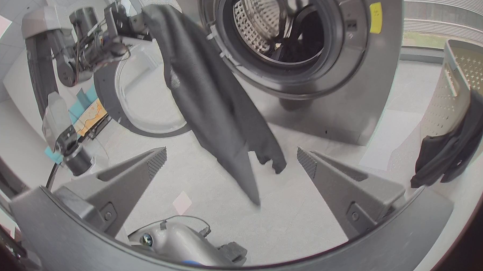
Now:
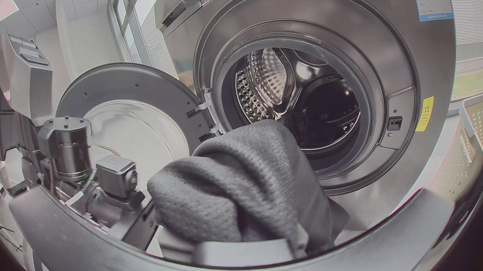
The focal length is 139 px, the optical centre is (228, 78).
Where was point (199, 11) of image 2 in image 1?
out of view
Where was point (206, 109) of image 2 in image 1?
[213, 39]
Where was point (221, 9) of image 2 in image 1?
out of view
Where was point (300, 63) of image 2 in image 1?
out of view
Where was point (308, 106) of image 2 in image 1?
[301, 34]
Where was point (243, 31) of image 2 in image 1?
out of view
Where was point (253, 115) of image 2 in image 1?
[252, 42]
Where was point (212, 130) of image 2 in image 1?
[220, 55]
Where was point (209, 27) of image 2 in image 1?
out of view
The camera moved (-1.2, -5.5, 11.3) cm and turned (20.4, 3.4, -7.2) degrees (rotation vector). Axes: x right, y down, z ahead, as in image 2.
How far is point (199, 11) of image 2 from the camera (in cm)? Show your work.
Match in image 1: out of view, so can't triangulate
Estimated depth ≈ 25.7 cm
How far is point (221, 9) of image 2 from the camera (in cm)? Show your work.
Match in image 1: out of view, so can't triangulate
Estimated depth ≈ 22.7 cm
